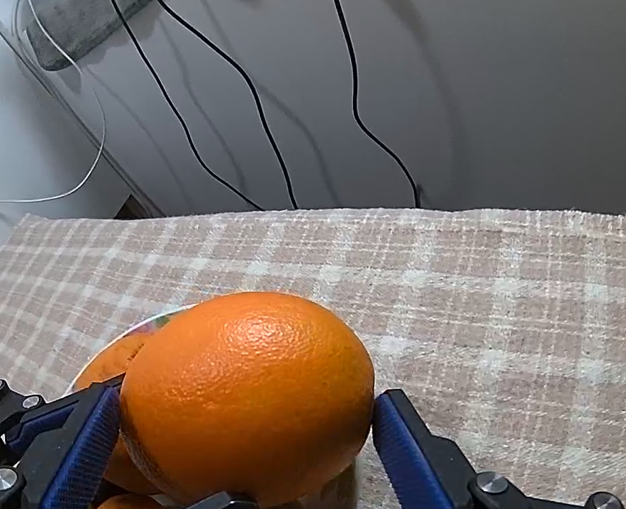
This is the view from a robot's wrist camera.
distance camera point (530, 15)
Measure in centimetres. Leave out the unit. 27.0
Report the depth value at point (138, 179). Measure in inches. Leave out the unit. 25.1
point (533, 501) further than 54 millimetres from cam yes
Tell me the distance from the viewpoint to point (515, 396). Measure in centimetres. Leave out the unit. 16.2
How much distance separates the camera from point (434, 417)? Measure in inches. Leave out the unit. 6.7
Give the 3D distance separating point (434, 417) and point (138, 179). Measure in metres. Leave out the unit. 0.597
